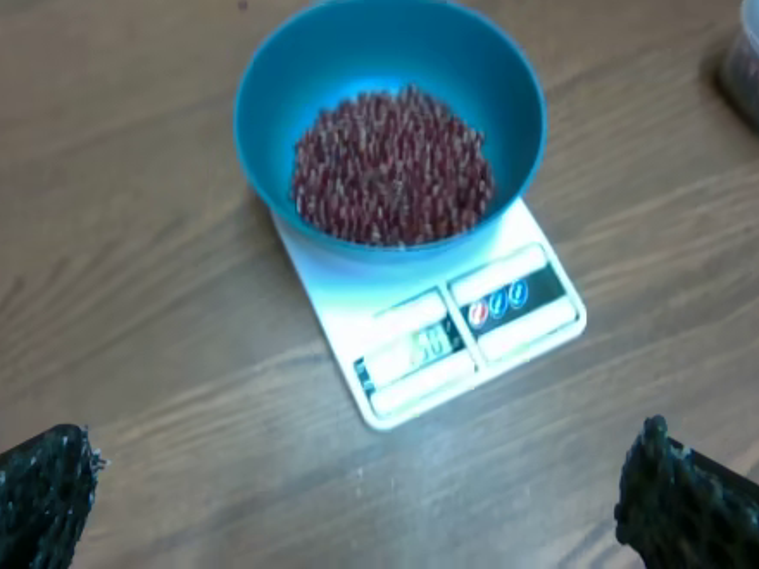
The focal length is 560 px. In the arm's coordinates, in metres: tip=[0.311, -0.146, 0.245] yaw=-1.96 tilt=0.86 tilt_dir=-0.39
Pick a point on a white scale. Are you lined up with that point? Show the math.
White scale: at (439, 319)
Where the gripper would land, going straight down: (361, 489)
Error right in the picture ≈ 0.047 m
Error up in the picture ≈ 0.097 m
Picture right, in the arm's axes = (cos(yaw), sin(yaw)) = (cos(-1.96), sin(-1.96)) = (-0.379, -0.925)
Picture up, in the arm's axes = (-sin(yaw), cos(yaw)) = (0.925, -0.379)
Move = error right * picture right + error up * picture up = 0.047 * (-0.379, -0.925) + 0.097 * (0.925, -0.379) = (0.072, -0.080) m
Target = tip + move = (0.311, -0.146) + (0.072, -0.080) = (0.383, -0.226) m
Distance to move = sqrt(0.072^2 + (-0.080)^2) = 0.108 m
Lined up (within 0.02 m)? 0.108 >= 0.02, so no
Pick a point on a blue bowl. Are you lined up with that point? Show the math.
Blue bowl: at (382, 40)
Where the gripper would land, going straight down: (361, 489)
Error right in the picture ≈ 0.011 m
Error up in the picture ≈ 0.262 m
Picture right, in the arm's axes = (cos(yaw), sin(yaw)) = (cos(-1.96), sin(-1.96)) = (-0.379, -0.925)
Picture up, in the arm's axes = (-sin(yaw), cos(yaw)) = (0.925, -0.379)
Move = error right * picture right + error up * picture up = 0.011 * (-0.379, -0.925) + 0.262 * (0.925, -0.379) = (0.238, -0.109) m
Target = tip + move = (0.311, -0.146) + (0.238, -0.109) = (0.549, -0.255) m
Distance to move = sqrt(0.238^2 + (-0.109)^2) = 0.262 m
Lined up (within 0.02 m)? 0.262 >= 0.02, so no
